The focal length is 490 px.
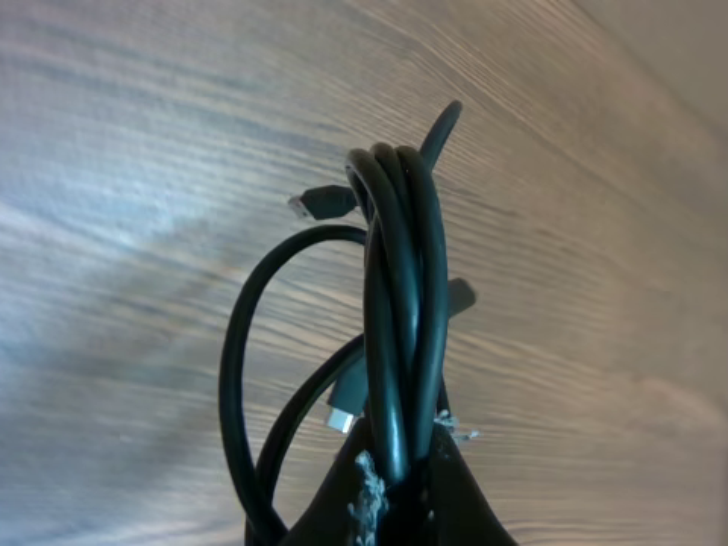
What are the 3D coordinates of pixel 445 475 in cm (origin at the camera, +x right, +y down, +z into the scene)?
(1.2, 2.9, 7.1)

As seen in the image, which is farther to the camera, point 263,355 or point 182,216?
point 263,355

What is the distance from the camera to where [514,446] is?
0.453 meters

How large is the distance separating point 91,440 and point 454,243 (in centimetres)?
29.3

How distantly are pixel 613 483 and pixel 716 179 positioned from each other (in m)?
0.457

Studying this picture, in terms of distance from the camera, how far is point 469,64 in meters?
0.438

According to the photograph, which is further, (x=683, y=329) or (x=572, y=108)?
(x=683, y=329)

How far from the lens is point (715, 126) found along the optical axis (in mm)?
654

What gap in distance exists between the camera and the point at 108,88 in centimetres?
30.3

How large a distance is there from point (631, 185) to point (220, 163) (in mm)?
468

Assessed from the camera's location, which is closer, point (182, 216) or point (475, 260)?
point (182, 216)

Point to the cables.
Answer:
[404, 288]

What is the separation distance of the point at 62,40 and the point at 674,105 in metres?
0.662

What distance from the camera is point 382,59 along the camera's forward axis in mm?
394

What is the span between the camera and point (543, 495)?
470 millimetres

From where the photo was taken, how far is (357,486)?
2.70 inches

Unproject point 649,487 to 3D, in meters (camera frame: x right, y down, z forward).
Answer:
(0.345, 0.259, 0.558)

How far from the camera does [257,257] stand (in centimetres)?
34.2
